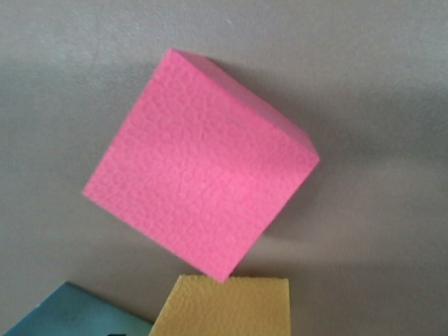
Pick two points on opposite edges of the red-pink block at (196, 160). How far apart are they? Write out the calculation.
True size ≈ 5.9 cm
Endpoints: (128, 116), (277, 213)
Apparent size = √((277 - 128)² + (213 - 116)²) = 178 px
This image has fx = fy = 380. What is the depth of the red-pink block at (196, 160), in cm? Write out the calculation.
Distance from the camera = focal length × true size / apparent size = 380 × 5.9 / 178 = 12.6 cm
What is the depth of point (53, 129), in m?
0.187
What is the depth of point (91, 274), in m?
0.213
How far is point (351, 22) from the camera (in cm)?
16.6
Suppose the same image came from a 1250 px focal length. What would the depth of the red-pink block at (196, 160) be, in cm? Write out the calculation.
Distance from the camera = focal length × true size / apparent size = 1250 × 5.9 / 178 = 41.4 cm
